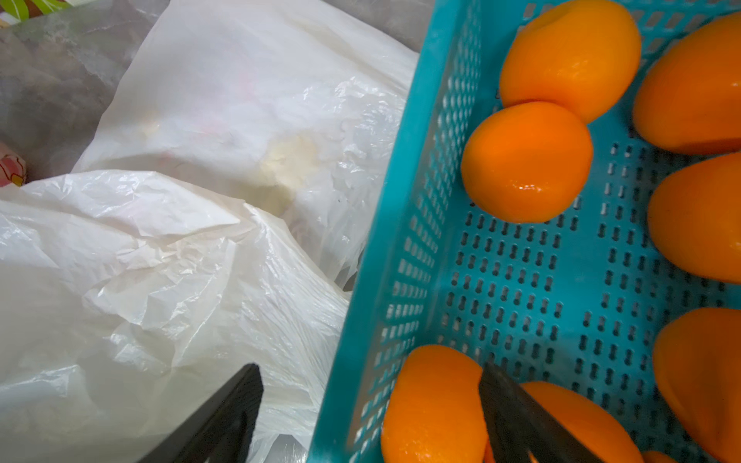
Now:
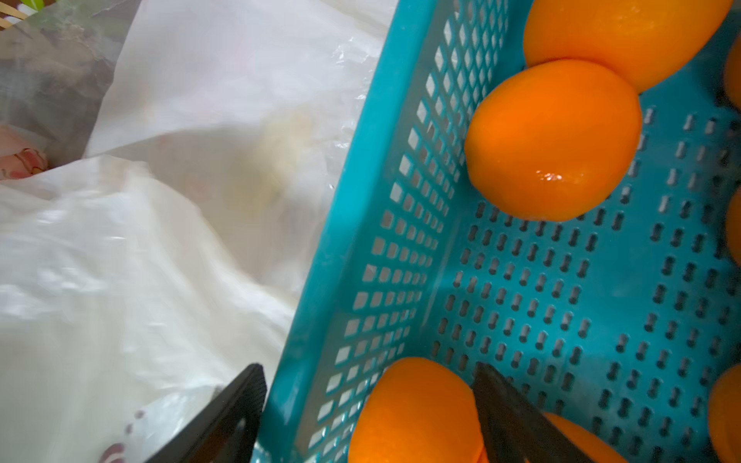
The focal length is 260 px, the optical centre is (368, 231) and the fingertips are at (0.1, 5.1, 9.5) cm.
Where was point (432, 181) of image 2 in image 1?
[437, 194]
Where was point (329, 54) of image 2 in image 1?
[331, 89]
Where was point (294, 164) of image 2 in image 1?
[300, 180]
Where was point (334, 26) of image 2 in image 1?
[336, 66]
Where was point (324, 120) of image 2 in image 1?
[327, 144]
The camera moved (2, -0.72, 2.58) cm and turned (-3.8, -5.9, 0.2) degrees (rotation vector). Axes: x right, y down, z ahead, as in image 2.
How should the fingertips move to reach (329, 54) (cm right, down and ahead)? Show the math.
Same point in image 1: (331, 89)
Lens distortion: small
With the camera's turn undone = (331, 89) rotated by (3.8, 5.9, -0.2) degrees = (357, 67)
Shift in x = 357 - 329 = 28 px
Pixels from centre = 357 - 368 = -11 px
Depth = (focal length * move right - pixels from centre * move ahead) / shift = (260 * 2 - (-11) * 2.58) / 28 = (520 - (-28.38)) / 28 = 548.38 / 28 = 19.6 cm
Right of the camera ~ -3.0 cm
Down from the camera ~ -12.4 cm
From the fingertips = (right, down, depth) - fingertips = (-3.0, -12.4, 19.6) - (0.1, 5.1, 9.5) = (-3.1, -17.5, 10.1) cm
Between the fingers? no
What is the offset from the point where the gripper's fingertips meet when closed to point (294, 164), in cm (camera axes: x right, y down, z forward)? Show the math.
Same point in image 1: (300, 180)
Lens distortion: small
With the camera's turn undone = (300, 180) rotated by (3.8, 5.9, -0.2) degrees = (327, 163)
Shift in x = 327 - 294 = 33 px
Pixels from centre = 327 - 368 = -41 px
Depth = (focal length * move right - pixels from centre * move ahead) / shift = (260 * 2 - (-41) * 2.58) / 33 = (520 - (-105.78)) / 33 = 625.78 / 33 = 19.0 cm
Right of the camera ~ -5.4 cm
Down from the camera ~ -4.6 cm
From the fingertips = (right, down, depth) - fingertips = (-5.4, -4.6, 19.0) - (0.1, 5.1, 9.5) = (-5.5, -9.7, 9.5) cm
Between the fingers? no
